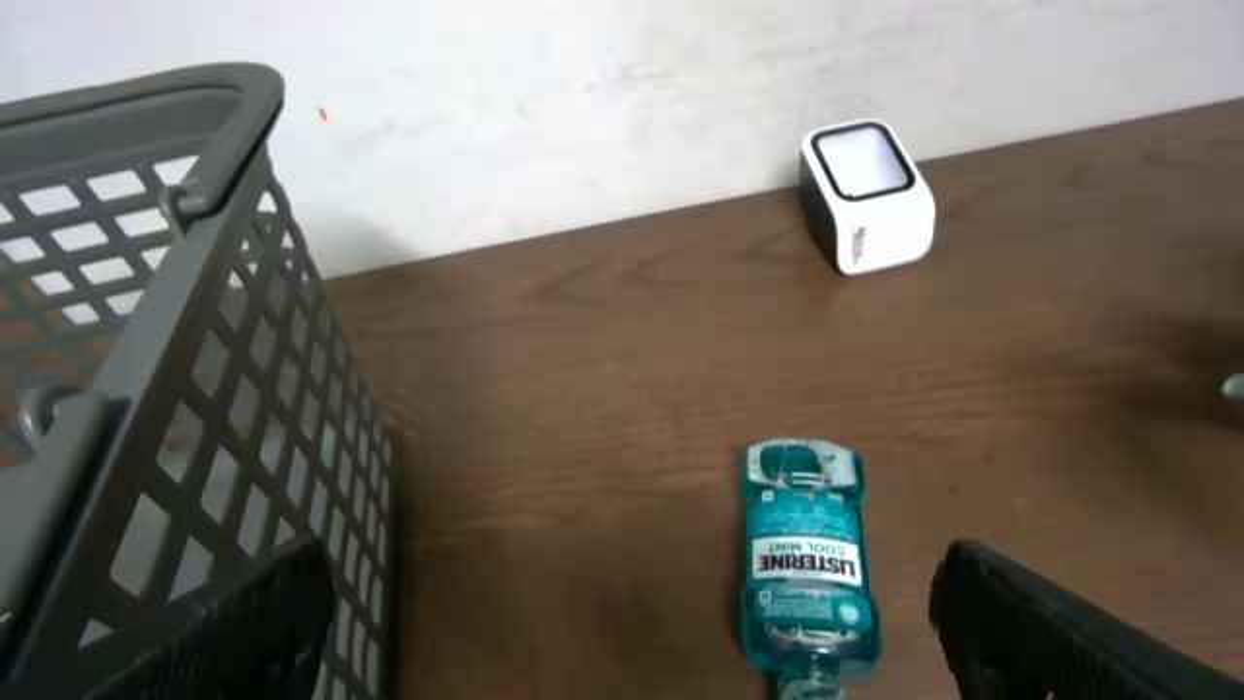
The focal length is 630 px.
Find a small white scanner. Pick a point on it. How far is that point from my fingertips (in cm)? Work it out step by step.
Where the fingertips would meet: at (620, 574), depth ≈ 9.5 cm
Small white scanner: at (865, 195), depth ≈ 53.1 cm
Ahead = object depth − fingertip depth = 53.1 − 9.5 = 43.6 cm
Right of the fingertips ≈ 20.2 cm
Down from the fingertips ≈ -16.5 cm
Distance = √(ahead² + right² + down²) = √(43.6² + 20.2² + (-16.5)²) = 50.8 cm
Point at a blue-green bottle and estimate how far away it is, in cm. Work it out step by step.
Pixel: (809, 625)
Edges: (747, 569), (865, 569)
Size in pixels = 865 − 747 = 118 px
True size ≈ 6.3 cm
Depth = focal length × true size / size in pixels = 630 × 6.3 / 118 = 33.6 cm
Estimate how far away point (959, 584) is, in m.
0.088
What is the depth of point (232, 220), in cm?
22.6
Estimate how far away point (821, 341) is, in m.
0.507
